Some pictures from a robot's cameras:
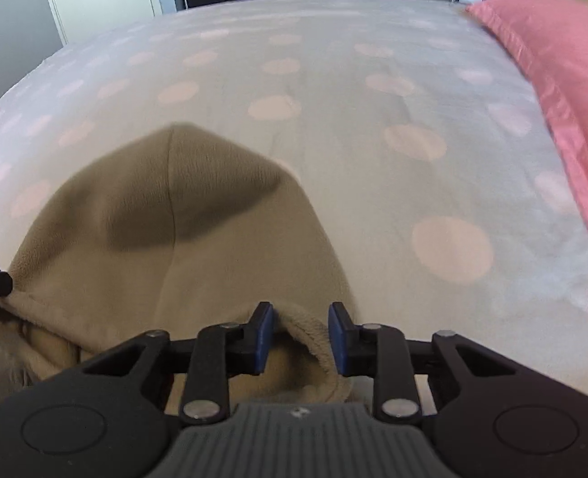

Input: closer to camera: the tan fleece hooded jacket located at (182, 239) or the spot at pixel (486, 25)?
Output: the tan fleece hooded jacket located at (182, 239)
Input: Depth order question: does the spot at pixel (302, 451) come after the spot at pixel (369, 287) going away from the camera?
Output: no
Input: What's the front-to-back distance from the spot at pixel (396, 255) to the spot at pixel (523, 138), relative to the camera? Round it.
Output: 9 centimetres
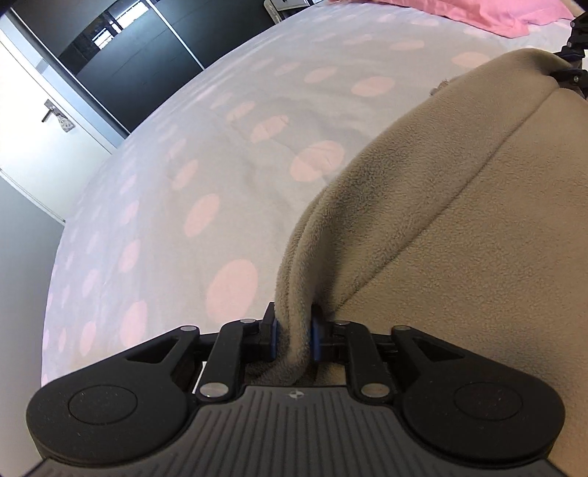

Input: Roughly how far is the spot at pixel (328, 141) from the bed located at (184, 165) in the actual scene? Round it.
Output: 31 centimetres
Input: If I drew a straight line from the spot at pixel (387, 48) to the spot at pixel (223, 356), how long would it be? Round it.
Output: 59 centimetres
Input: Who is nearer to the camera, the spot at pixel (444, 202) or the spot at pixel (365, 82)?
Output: the spot at pixel (444, 202)
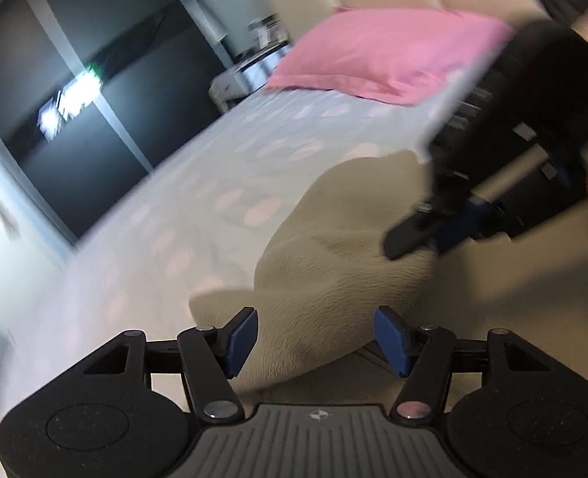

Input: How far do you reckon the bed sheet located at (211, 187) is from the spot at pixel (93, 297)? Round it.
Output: 43 centimetres
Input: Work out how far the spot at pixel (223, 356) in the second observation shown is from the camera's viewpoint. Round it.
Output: 8 centimetres
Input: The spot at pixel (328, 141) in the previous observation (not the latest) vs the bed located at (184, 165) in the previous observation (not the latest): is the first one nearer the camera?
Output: yes
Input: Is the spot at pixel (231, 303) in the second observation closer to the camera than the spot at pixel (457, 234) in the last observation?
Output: no
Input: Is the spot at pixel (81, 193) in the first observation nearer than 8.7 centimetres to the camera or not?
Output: no
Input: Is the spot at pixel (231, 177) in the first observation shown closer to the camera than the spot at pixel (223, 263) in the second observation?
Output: yes
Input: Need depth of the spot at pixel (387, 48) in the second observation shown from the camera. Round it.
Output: 43 centimetres
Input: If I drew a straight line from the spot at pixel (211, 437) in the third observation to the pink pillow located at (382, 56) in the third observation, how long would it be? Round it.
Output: 80 centimetres
